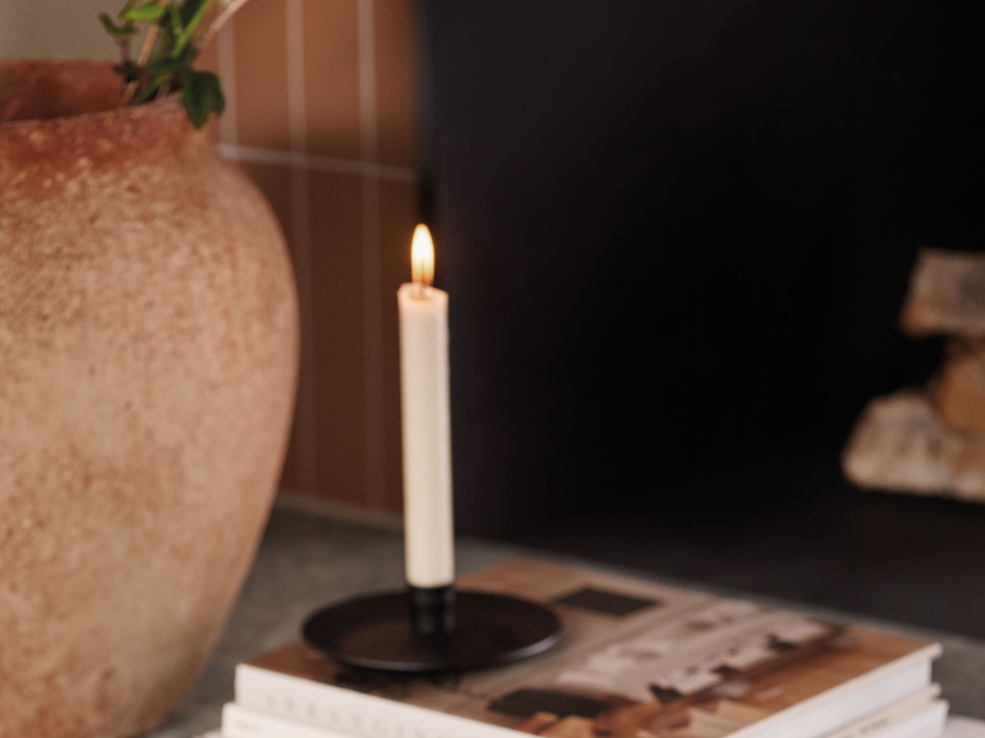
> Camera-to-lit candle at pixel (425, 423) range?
I'd estimate 1.49 m.
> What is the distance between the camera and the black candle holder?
Estimated at 1.54 m.
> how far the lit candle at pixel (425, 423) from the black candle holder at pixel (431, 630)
Roughly 0.12 m.
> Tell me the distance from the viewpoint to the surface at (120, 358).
Roughly 1.51 m from the viewpoint.
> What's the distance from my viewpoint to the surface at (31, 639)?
About 1.57 m.
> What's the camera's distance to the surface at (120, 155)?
It's roughly 1.51 m from the lens.
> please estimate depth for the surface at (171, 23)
It's 1.53 m away.
